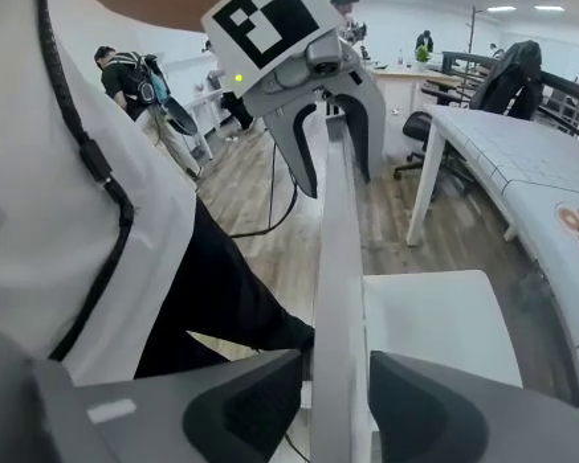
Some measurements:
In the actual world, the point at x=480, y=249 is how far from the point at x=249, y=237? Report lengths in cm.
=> 153.5
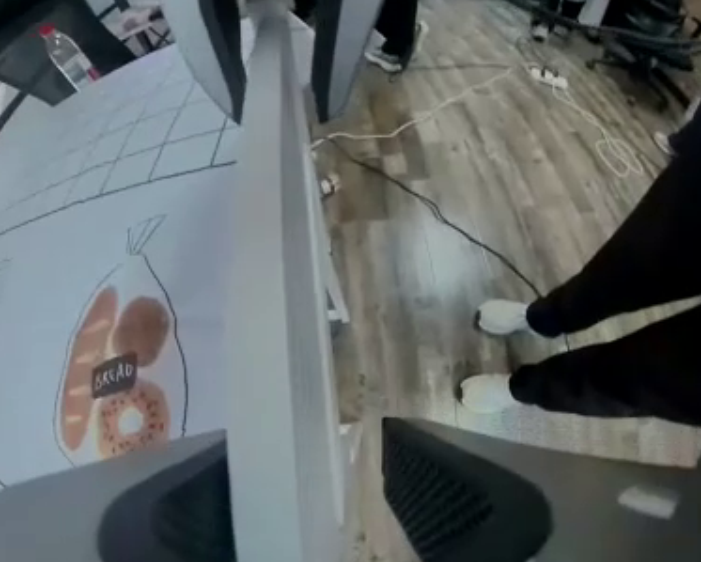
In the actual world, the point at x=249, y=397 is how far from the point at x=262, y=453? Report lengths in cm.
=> 1.8
